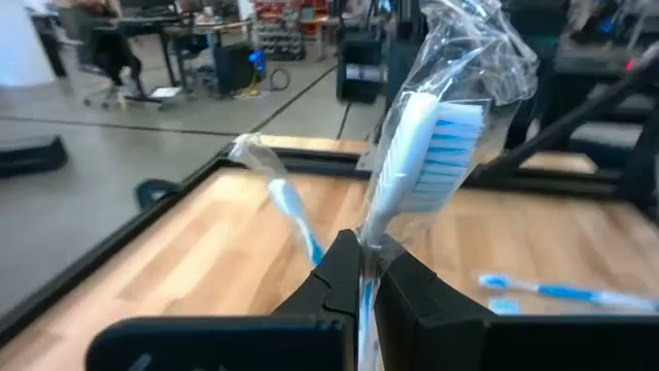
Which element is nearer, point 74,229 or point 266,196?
point 266,196

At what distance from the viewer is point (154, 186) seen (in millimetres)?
570

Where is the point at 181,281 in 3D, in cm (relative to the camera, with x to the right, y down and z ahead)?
(-19.2, 11.9, 42.3)

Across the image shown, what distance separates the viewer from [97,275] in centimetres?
43.2

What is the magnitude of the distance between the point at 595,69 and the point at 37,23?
5139mm

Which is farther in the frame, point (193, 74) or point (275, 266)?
point (193, 74)

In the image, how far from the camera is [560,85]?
82.0cm

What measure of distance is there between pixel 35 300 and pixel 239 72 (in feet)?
13.394

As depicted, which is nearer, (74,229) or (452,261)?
(452,261)

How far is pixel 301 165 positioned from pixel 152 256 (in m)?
0.313

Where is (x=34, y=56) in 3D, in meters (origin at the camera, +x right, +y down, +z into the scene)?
(-3.375, -1.502, 3.738)

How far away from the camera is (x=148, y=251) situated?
18.62 inches

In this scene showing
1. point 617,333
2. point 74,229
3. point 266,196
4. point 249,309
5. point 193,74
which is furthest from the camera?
point 193,74

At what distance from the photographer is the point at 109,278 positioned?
42.9cm

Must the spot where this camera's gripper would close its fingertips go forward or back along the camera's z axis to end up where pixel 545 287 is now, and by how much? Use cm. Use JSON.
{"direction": "forward", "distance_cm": 27.3}

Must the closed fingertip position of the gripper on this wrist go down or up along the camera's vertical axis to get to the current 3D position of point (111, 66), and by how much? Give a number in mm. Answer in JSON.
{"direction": "up", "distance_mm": 1306}

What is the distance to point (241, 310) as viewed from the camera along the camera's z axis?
37.7 centimetres

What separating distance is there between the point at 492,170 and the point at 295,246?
370 millimetres

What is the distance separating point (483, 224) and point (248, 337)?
1.735 ft

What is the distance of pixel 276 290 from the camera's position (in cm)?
40.6

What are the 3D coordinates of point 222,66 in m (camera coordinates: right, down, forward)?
(-1.282, -1.431, 3.884)

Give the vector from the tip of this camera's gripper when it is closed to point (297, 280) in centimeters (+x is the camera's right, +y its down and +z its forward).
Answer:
(-5.5, 9.6, 30.9)

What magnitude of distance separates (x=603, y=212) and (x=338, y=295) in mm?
626

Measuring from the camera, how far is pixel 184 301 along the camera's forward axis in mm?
396

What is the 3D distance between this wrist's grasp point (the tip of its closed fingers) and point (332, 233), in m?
0.390

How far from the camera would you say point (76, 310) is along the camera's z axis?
38.4 centimetres

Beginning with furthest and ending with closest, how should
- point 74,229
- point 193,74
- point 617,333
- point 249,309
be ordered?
point 193,74, point 74,229, point 249,309, point 617,333
